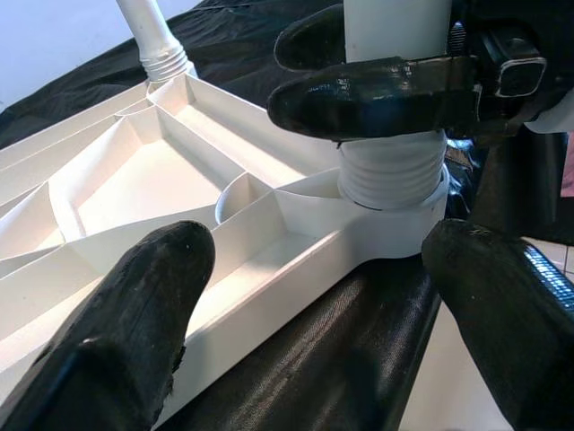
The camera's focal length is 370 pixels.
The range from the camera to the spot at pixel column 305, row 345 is 16.0 centimetres.
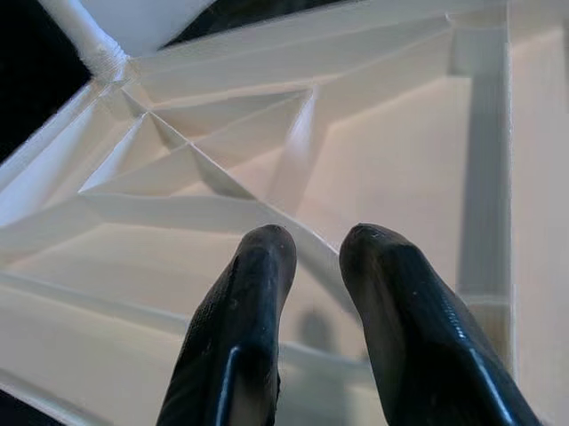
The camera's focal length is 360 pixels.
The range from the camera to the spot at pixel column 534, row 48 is 18.5 centimetres.
